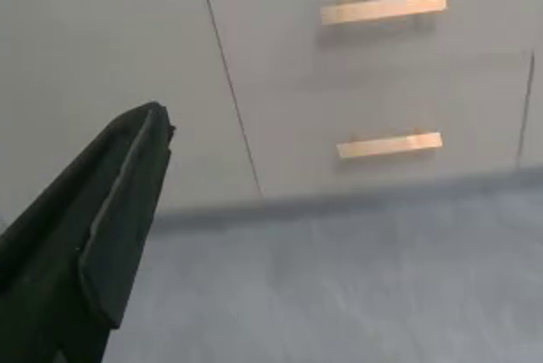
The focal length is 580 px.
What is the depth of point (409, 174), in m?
0.866
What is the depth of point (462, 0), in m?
0.678
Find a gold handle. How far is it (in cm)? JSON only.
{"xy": [379, 9], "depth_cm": 67.0}
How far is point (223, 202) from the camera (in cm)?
88.3
